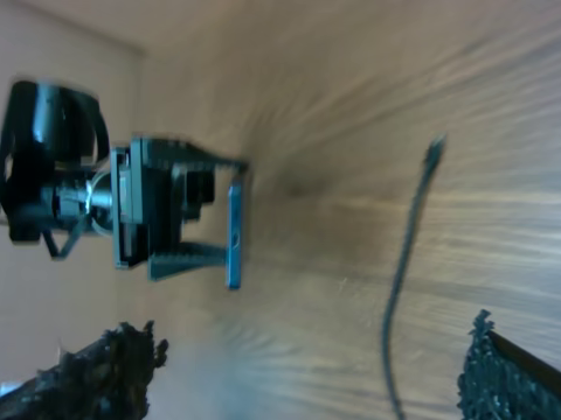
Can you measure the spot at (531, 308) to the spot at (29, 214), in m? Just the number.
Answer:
0.393
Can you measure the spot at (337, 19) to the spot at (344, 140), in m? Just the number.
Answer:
0.144
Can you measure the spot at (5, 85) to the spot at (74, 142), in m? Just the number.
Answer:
0.609
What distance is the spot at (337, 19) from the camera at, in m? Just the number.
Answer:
0.418
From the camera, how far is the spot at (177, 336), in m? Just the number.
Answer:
0.651
